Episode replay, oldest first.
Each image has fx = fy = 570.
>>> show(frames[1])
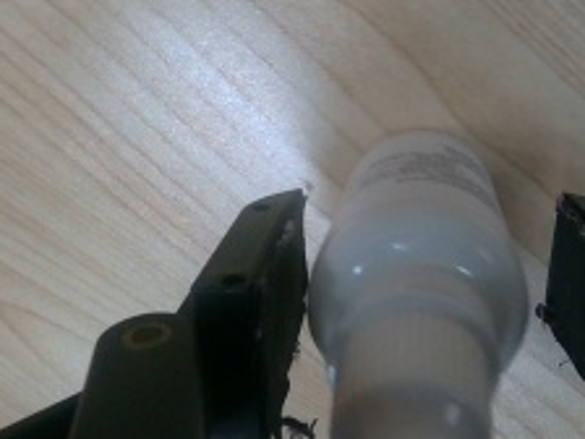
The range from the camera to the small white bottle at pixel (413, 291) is 67 mm.
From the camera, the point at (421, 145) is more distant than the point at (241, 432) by 29 mm.
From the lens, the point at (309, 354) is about 132 mm away.
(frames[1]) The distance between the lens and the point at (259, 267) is 76 mm.
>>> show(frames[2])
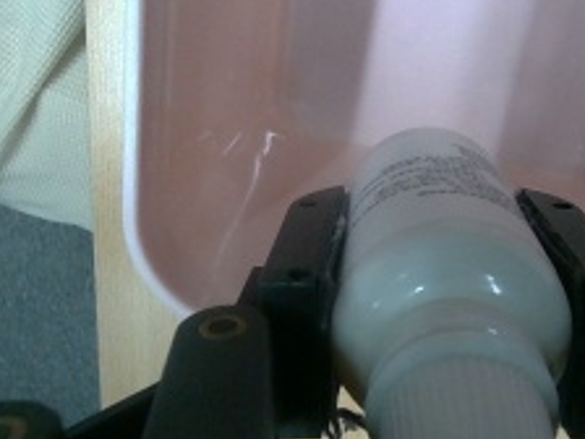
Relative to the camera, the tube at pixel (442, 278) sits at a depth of 70 mm.
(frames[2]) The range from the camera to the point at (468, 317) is 66 mm.
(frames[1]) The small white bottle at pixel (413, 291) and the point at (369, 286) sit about 6 mm from each other.
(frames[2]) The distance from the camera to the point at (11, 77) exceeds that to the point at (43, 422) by 216 mm.
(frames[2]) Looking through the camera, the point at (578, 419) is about 76 mm away.
